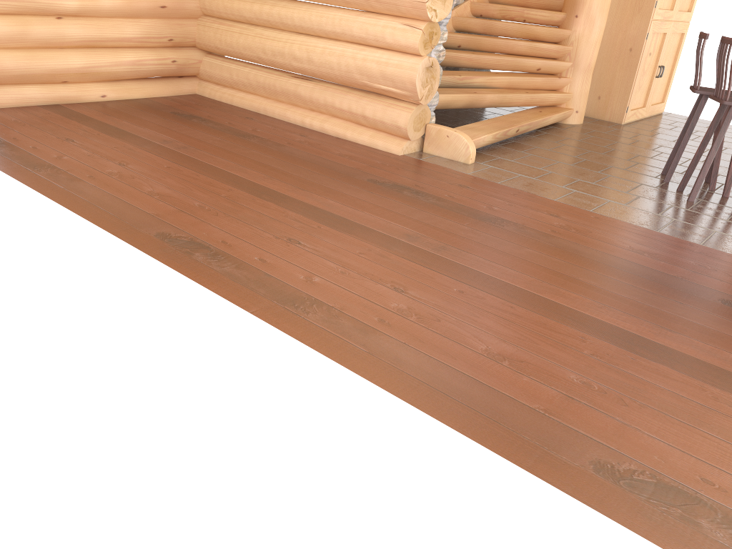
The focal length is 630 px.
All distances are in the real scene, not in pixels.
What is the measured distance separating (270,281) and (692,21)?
11.3 metres

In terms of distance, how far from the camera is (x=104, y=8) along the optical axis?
250 inches

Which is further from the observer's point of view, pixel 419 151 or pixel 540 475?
pixel 419 151

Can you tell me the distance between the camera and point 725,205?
5.46 m

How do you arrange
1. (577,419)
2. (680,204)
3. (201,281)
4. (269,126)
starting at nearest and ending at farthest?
(577,419)
(201,281)
(680,204)
(269,126)

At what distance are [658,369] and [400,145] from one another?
357 cm

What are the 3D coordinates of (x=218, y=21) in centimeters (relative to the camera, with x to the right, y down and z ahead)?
(-165, -284, 710)

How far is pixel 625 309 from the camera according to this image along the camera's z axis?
3.41m

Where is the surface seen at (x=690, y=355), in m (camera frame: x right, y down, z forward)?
(1.55, 0.39, 3.03)

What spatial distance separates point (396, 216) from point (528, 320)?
1.47 m

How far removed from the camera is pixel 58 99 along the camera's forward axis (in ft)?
20.8

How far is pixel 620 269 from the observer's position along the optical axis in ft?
12.8

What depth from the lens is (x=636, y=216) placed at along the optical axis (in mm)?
4933

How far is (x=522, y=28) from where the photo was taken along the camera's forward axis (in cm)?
786

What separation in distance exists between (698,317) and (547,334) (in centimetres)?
97

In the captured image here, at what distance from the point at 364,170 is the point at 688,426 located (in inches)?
135

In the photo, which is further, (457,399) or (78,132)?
(78,132)

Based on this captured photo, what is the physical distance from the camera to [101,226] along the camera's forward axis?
3719mm

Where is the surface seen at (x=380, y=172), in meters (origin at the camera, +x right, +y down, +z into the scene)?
(0.12, -0.85, 5.31)

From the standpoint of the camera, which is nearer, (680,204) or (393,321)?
(393,321)

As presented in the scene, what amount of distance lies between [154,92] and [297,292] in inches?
192

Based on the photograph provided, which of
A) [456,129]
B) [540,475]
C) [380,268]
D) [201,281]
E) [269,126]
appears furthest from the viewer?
[269,126]

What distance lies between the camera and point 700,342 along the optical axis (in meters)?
3.17
